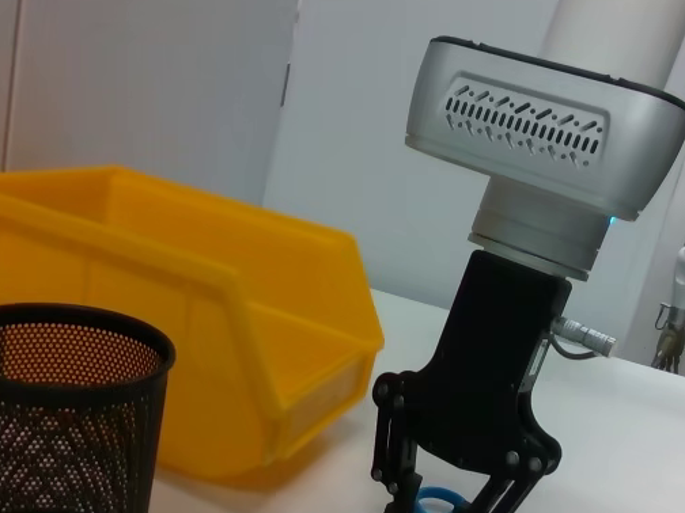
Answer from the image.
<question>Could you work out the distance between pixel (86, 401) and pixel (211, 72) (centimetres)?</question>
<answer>approximately 49.1cm</answer>
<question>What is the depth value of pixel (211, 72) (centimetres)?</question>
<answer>approximately 72.4cm</answer>
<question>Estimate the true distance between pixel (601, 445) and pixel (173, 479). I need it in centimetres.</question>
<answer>approximately 30.9cm</answer>
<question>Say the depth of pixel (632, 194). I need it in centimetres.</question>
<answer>approximately 29.6cm</answer>
